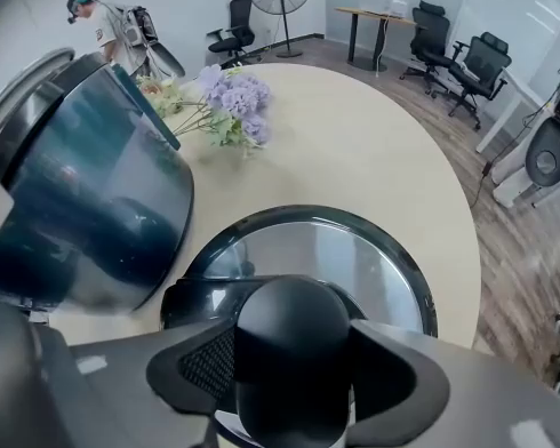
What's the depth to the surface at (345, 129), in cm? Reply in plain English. The z-distance from the camera to the surface at (345, 129) is 24.9 cm.
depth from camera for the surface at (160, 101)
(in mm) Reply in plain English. The range from the camera to the surface at (160, 101) is 340 mm.
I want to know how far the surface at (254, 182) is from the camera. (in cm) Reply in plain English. Looking through the camera, the surface at (254, 182) is about 23.3 cm away.
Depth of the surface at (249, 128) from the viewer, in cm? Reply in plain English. From where the picture was taken, the surface at (249, 128) is about 22.3 cm away.
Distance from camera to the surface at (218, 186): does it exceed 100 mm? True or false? True.
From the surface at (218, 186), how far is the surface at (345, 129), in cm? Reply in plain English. Between the surface at (218, 186) and the surface at (345, 129), the distance is 21.4 cm.
